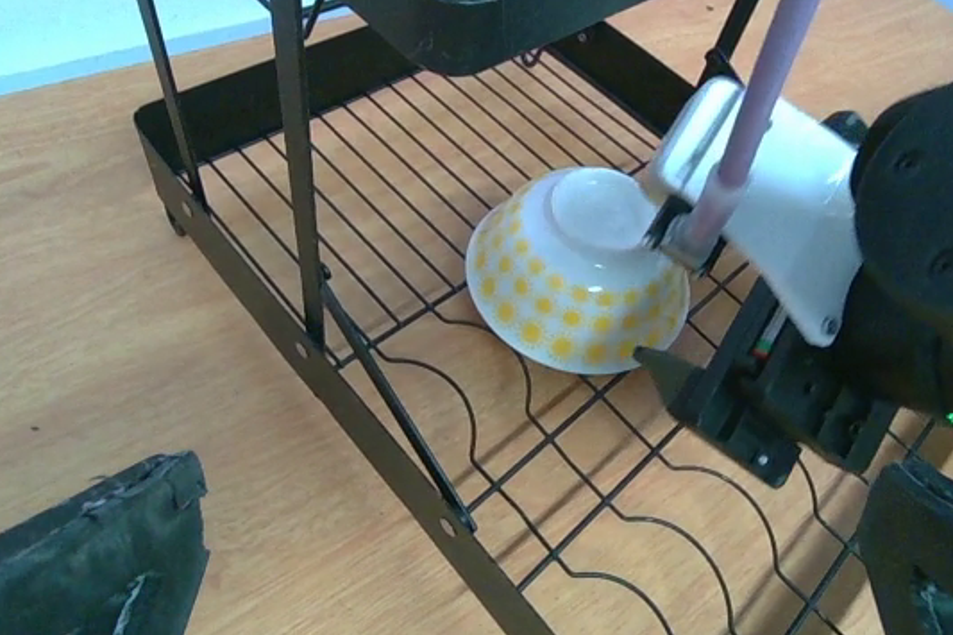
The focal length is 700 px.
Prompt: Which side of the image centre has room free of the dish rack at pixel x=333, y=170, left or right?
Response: Right

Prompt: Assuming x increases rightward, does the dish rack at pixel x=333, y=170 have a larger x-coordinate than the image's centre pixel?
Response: No

